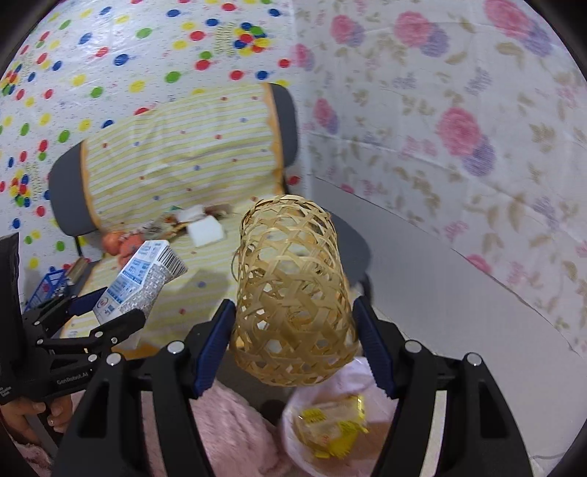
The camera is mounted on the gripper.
<question>So how far away from us is point <116, 135> in this picture?</question>
<answer>405mm</answer>
<question>Find the depth of the woven bamboo basket at <292, 290>.</question>
<answer>112mm</answer>
<question>Tell me the distance between the camera and the pink bag at <330, 415>.</question>
<answer>364mm</answer>
